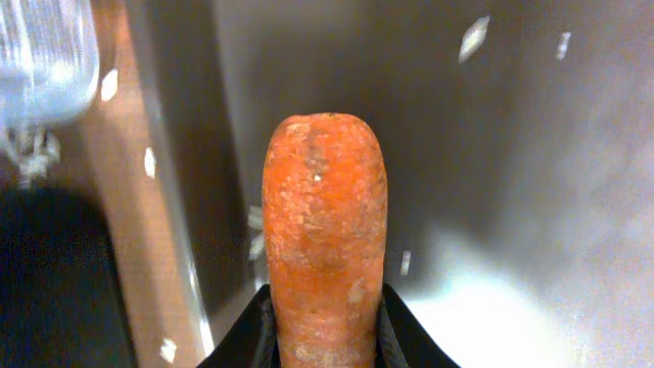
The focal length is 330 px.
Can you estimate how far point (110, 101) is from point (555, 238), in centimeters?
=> Around 13.1 cm.
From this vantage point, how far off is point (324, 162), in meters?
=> Around 0.069 m.
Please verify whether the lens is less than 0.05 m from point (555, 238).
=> Nope.
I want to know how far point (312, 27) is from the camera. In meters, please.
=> Around 0.083 m.
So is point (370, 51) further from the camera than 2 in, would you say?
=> Yep.
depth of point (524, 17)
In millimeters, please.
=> Around 76 mm.
